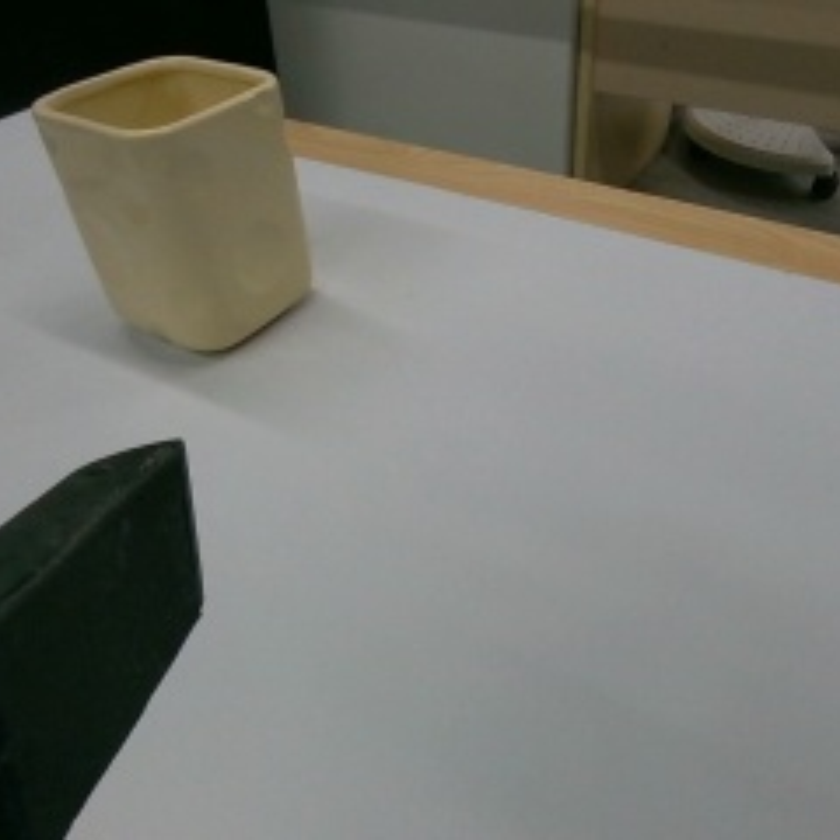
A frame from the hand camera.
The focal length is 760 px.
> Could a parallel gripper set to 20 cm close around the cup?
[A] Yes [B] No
[A]
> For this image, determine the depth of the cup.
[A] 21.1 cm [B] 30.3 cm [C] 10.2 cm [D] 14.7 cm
[B]
